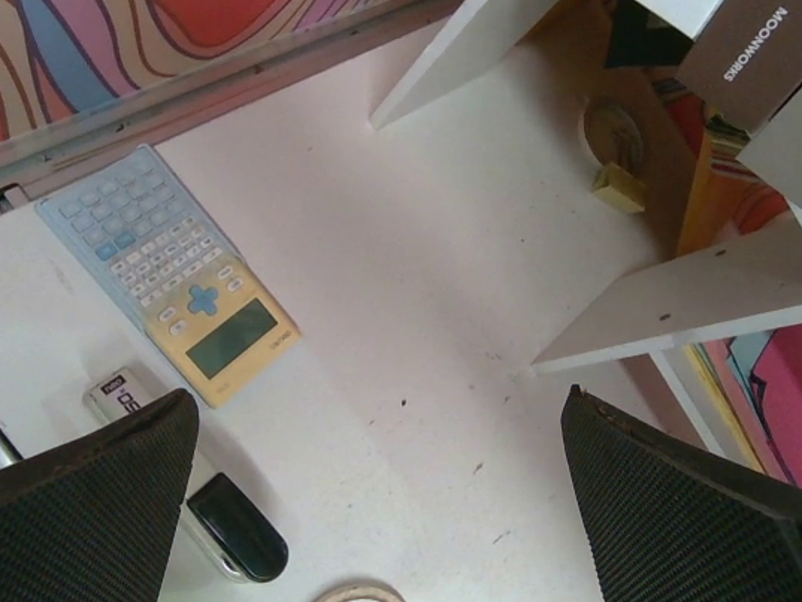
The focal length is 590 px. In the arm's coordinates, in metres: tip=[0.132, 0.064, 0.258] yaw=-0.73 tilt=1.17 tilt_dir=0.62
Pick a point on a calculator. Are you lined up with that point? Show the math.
Calculator: pixel (127, 220)
Spot straight below the gripper: (198, 445)
Offset right in the image ~ -0.055 m
Offset up in the image ~ 0.136 m
Image right, in the arm's axes = (cos(yaw), sin(yaw)) = (cos(-0.73), sin(-0.73)) = (0.745, -0.667)
Image up, in the arm's axes = (-sin(yaw), cos(yaw)) = (0.667, 0.745)
Move = offset right * image right + offset up * image up = -0.055 * (0.745, -0.667) + 0.136 * (0.667, 0.745) = (0.050, 0.138) m
Target = tip + move = (0.132, 0.064) + (0.050, 0.138) = (0.182, 0.202) m
Length of the move = sqrt(0.050**2 + 0.138**2) = 0.147 m
Lined up (within 0.02 m)? 0.147 >= 0.02, so no
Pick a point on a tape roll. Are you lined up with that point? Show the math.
Tape roll: pixel (350, 593)
Spot straight below the gripper: (198, 445)
Offset right in the image ~ 0.103 m
Offset up in the image ~ -0.094 m
Image right, in the arm's axes = (cos(yaw), sin(yaw)) = (cos(-0.73), sin(-0.73)) = (0.745, -0.667)
Image up, in the arm's axes = (-sin(yaw), cos(yaw)) = (0.667, 0.745)
Move = offset right * image right + offset up * image up = 0.103 * (0.745, -0.667) + (-0.094) * (0.667, 0.745) = (0.014, -0.139) m
Target = tip + move = (0.132, 0.064) + (0.014, -0.139) = (0.146, -0.075) m
Length of the move = sqrt(0.014**2 + (-0.139)**2) = 0.140 m
Lined up (within 0.02 m)? 0.140 >= 0.02, so no
